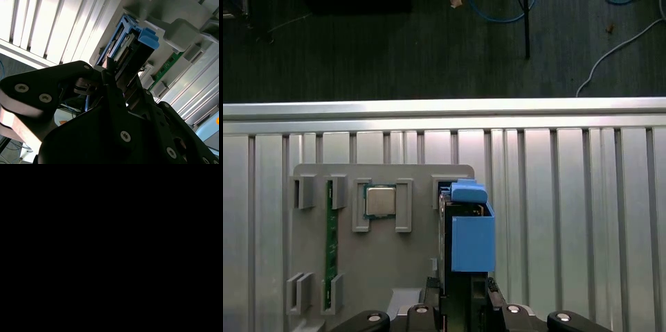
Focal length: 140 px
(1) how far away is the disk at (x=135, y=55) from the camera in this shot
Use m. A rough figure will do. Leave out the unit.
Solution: 0.13
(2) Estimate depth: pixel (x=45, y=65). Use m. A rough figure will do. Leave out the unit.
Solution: 0.34
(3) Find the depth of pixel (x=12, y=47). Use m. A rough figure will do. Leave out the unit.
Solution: 0.31
